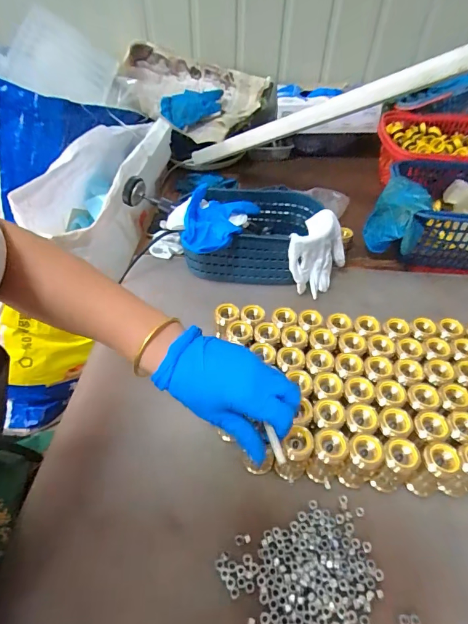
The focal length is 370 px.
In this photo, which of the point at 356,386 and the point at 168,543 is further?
the point at 356,386

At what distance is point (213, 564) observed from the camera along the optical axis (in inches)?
12.61

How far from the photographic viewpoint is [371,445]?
1.107 feet

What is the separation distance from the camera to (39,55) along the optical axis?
820 mm

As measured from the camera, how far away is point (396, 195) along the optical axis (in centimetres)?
54.9

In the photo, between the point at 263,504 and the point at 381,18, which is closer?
the point at 263,504

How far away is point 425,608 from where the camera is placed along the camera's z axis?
301 mm

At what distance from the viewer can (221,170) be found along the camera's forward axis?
0.887m

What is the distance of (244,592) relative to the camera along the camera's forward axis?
30.7 centimetres

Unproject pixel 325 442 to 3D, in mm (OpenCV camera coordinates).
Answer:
(87, 125, 349)

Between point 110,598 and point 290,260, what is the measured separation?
1.360 feet

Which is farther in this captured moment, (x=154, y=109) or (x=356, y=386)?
(x=154, y=109)

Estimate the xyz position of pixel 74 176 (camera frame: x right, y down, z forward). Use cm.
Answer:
(-28.4, -24.2, 65.1)

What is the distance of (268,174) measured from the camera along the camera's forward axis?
2.983ft

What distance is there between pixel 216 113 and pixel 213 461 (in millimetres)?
728

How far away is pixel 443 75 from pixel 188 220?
0.366 metres

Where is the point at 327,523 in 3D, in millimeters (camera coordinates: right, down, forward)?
(87, 198, 342)

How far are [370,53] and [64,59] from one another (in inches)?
27.06

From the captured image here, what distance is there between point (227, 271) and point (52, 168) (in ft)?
1.112

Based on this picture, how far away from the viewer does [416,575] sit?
317mm

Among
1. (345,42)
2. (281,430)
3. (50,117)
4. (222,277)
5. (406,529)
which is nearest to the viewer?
(281,430)

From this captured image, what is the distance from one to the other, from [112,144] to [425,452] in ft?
2.280

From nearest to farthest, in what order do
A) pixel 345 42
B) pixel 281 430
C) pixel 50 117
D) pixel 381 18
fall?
1. pixel 281 430
2. pixel 50 117
3. pixel 381 18
4. pixel 345 42
